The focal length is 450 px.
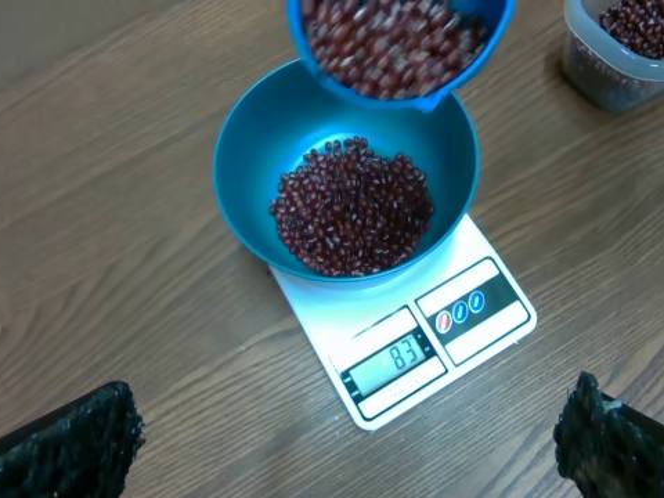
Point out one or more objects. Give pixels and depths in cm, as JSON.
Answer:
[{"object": "tub", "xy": [598, 76], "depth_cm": 35.5}]

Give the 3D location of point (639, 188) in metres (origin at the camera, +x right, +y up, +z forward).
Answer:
(0.257, 0.050, 0.359)

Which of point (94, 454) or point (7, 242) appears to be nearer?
point (94, 454)

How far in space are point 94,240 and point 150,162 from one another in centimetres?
8.4

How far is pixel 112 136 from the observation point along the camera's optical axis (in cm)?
43.6

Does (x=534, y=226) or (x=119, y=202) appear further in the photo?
(x=119, y=202)

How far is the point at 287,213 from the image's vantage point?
333 millimetres

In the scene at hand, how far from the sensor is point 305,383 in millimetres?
333

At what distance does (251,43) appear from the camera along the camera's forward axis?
460mm

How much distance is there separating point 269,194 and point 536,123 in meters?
0.246

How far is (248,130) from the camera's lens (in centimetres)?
31.1

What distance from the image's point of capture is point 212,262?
377mm

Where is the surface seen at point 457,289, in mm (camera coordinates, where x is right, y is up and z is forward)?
(92, -30, 326)

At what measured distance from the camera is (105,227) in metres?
0.401

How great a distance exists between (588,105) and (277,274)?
1.032 feet

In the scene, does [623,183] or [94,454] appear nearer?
[94,454]

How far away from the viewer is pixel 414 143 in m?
0.341

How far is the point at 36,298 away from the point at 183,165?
6.42 inches
